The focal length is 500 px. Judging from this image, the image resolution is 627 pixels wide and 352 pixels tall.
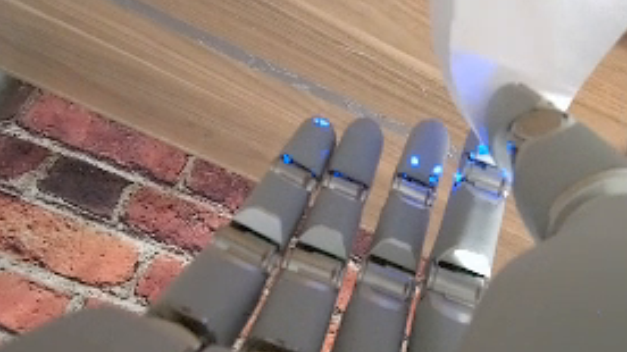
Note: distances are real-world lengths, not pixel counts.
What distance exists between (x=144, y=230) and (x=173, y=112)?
0.458ft

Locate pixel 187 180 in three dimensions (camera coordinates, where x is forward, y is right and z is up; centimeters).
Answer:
(67.7, -14.8, -1.0)

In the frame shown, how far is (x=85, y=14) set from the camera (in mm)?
511

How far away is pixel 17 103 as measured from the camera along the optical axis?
70.3cm

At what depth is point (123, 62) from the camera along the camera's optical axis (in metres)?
0.554

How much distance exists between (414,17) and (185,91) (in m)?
0.289

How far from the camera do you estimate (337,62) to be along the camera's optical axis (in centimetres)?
40.7

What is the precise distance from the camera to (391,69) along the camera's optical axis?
15.19 inches

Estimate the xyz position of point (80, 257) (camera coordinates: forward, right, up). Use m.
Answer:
(0.634, -0.256, -0.092)

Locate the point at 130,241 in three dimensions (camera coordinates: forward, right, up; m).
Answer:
(0.645, -0.207, -0.077)

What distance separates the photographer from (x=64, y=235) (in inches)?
25.23

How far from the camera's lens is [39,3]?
52.8 centimetres

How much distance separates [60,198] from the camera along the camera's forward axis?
65.6 cm

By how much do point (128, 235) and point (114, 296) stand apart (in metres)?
0.068

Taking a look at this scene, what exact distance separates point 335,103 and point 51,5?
0.260 meters

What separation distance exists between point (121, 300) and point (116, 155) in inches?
6.51

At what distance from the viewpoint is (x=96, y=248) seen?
0.639 metres
